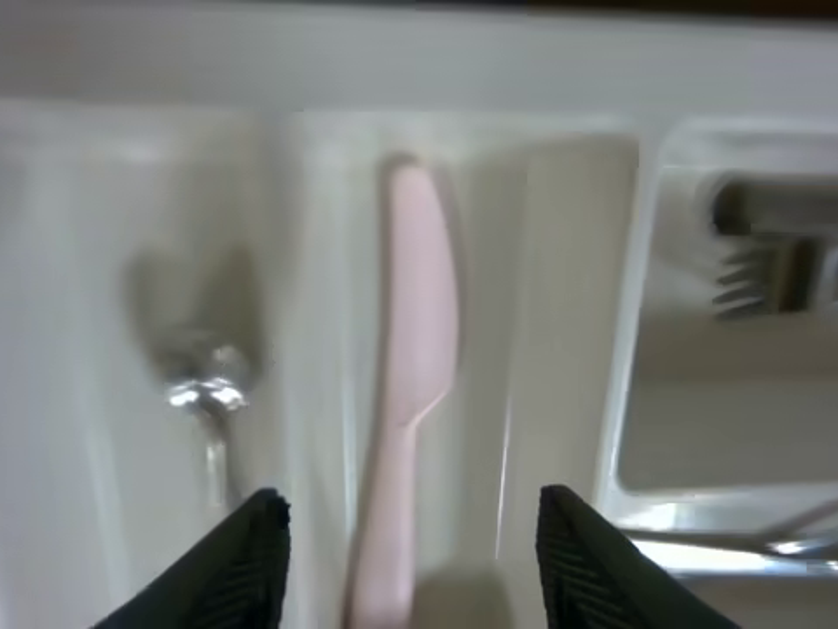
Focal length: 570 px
Query: Question for the scene: gripper goes 3.7 cm ahead in its facing direction — is the pale knife at column 407, row 350 still beyond it?
a) Yes
b) No
Result: a
